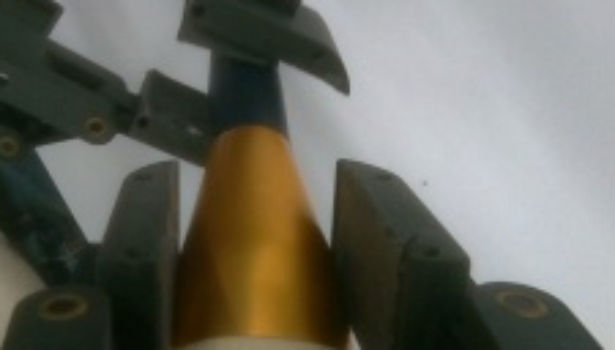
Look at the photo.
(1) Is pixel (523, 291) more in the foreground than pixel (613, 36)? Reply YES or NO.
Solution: YES.
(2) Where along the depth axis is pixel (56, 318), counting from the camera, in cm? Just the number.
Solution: 6.2
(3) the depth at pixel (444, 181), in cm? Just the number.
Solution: 21.6
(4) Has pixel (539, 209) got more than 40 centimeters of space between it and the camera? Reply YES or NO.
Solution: NO.
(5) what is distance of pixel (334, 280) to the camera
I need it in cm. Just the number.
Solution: 9.3
